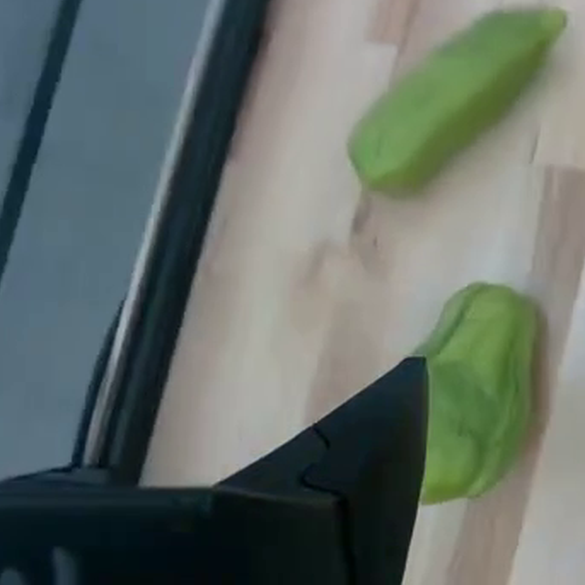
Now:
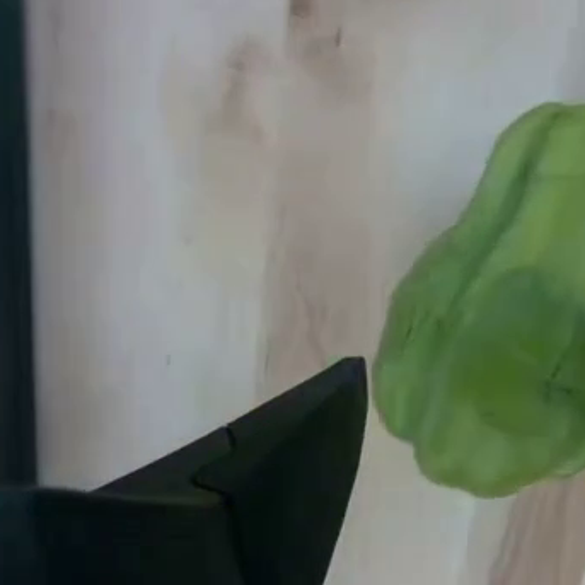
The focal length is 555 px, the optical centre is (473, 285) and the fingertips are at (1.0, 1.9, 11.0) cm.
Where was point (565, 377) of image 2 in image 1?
[468, 423]
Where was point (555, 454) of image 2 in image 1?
[464, 472]
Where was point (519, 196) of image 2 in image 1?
[454, 328]
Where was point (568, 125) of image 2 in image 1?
[484, 293]
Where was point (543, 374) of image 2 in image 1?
[457, 420]
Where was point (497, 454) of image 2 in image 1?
[431, 467]
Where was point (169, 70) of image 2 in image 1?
[282, 253]
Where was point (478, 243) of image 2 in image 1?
[432, 349]
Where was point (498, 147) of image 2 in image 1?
[448, 303]
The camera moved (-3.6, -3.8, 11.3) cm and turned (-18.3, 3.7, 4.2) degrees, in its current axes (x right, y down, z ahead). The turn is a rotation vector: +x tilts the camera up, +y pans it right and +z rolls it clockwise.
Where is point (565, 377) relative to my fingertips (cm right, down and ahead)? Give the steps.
In image 1: (468, 423)
Lens distortion: small
Corrected for the turn = (468, 423) rotated by (18.3, -3.7, -4.2) degrees = (436, 244)
Shift in y = 244 − 377 = -133 px
Pixels from centre = 244 − 285 = -41 px
Depth = (focal length × move down − pixels from centre × move ahead) / shift = (555 × (-3.8) − (-41) × 11.3) / (-133) = (-2109 − (-463.3)) / (-133) = -1645.7 / (-133) = 12.4 cm
Right of the camera = (x − centre x) × depth / focal length = (565 − 473) × 12.4 / 555 = 2.1 cm
Down from the camera = (y − centre y) × depth / focal length = (377 − 285) × 12.4 / 555 = 2.1 cm
From the fingertips = (right, down, depth) − fingertips = (2.1, 2.1, 12.4) − (1.0, 1.9, 11.0) = (1.1, 0.2, 1.4) cm
Is that point where the fingertips would close? maybe
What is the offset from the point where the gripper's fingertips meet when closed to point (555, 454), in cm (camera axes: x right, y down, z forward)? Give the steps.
In image 1: (464, 472)
Lens distortion: small
Corrected for the turn = (464, 472) rotated by (18.3, -3.7, -4.2) degrees = (436, 290)
Shift in y = 290 − 454 = -164 px
Pixels from centre = 290 − 285 = 5 px
Depth = (focal length × move down − pixels from centre × move ahead) / shift = (555 × (-3.8) − 5 × 11.3) / (-164) = (-2109 − 56.5) / (-164) = -2165.5 / (-164) = 13.2 cm
Right of the camera = (x − centre x) × depth / focal length = (555 − 473) × 13.2 / 555 = 2.0 cm
Down from the camera = (y − centre y) × depth / focal length = (454 − 285) × 13.2 / 555 = 4.0 cm
From the fingertips = (right, down, depth) − fingertips = (2.0, 4.0, 13.2) − (1.0, 1.9, 11.0) = (1.0, 2.1, 2.2) cm
Is that point where the fingertips would close? no
